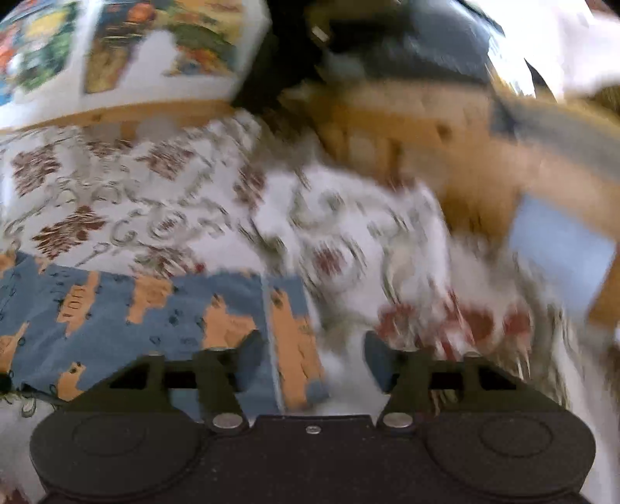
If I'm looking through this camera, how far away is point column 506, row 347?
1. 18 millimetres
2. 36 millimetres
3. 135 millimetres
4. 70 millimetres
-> 3
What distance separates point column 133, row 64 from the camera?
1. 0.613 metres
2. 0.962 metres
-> 1
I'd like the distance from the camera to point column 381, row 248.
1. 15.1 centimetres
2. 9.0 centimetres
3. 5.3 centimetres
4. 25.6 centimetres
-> 4
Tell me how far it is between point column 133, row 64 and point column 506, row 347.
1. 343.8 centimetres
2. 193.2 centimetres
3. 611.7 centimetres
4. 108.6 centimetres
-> 4
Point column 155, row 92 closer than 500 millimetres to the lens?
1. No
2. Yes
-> 1
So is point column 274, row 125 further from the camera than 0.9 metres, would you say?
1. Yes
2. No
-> 2
